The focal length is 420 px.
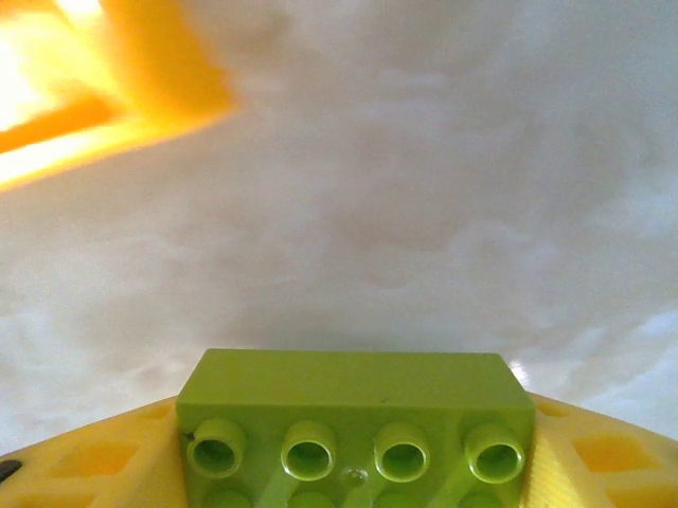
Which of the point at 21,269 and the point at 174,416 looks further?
the point at 21,269

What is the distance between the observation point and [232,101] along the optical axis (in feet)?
0.308

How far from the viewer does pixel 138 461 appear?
2.45 inches

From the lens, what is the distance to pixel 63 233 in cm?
10.4

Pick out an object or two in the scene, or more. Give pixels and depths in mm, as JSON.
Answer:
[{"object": "lime green brick", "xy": [355, 418], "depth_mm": 71}]

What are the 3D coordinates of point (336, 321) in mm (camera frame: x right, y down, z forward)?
(-1, 16, 107)

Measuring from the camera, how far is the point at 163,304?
10.8cm

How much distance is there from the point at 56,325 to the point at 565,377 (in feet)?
0.445

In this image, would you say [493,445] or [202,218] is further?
[202,218]

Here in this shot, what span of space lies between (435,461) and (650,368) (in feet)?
0.235

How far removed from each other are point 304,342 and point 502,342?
0.166ft

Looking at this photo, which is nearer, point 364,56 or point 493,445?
point 493,445

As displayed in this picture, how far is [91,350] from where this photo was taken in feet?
0.370

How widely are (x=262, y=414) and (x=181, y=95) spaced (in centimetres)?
5.3

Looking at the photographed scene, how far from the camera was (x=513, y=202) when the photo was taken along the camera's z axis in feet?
0.317

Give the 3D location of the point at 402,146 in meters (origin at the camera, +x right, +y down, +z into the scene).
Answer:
(0.014, -0.025, 0.095)

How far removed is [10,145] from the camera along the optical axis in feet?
0.214

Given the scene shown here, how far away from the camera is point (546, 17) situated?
86 millimetres
